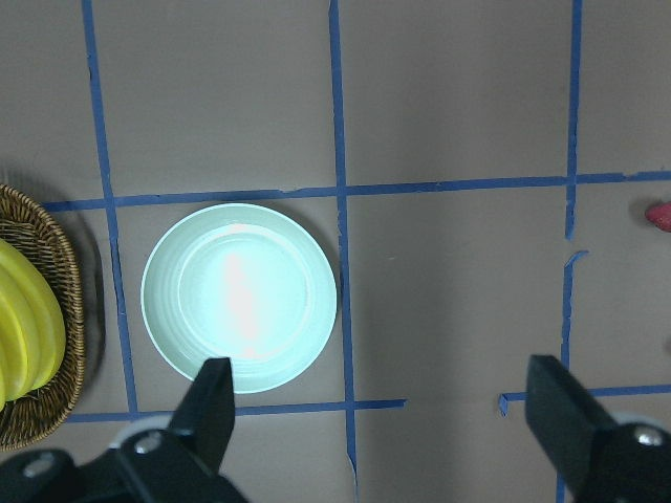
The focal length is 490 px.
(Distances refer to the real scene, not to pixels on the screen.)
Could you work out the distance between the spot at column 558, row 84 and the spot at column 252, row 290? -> The distance is about 377 millimetres.
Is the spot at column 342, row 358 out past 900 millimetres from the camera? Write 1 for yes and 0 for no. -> 0
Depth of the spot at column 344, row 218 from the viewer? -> Close to 509 millimetres.
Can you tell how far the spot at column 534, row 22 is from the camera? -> Looks like 484 millimetres.
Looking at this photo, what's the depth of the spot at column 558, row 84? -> It's roughly 494 millimetres from the lens.
